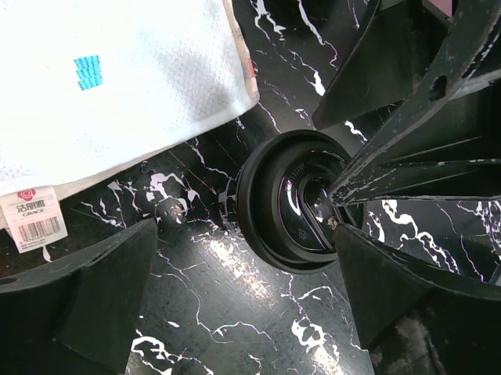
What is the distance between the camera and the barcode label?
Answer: 20.1 cm
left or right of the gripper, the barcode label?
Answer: left
